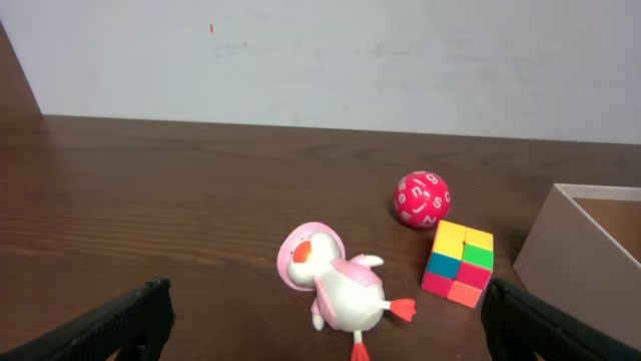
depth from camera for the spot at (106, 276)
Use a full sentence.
From where the picture was taken, the spot at (106, 276) is about 301 millimeters away.
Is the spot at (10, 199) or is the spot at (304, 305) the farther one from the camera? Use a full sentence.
Between the spot at (10, 199) and the spot at (304, 305), the more distant from the lens is the spot at (10, 199).
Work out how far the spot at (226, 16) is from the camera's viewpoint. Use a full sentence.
The estimated depth of the spot at (226, 16) from the camera is 505 millimeters.
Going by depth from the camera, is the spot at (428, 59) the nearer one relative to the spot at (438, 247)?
no
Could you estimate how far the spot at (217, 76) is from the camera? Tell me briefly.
The depth of the spot at (217, 76) is 558 millimeters.
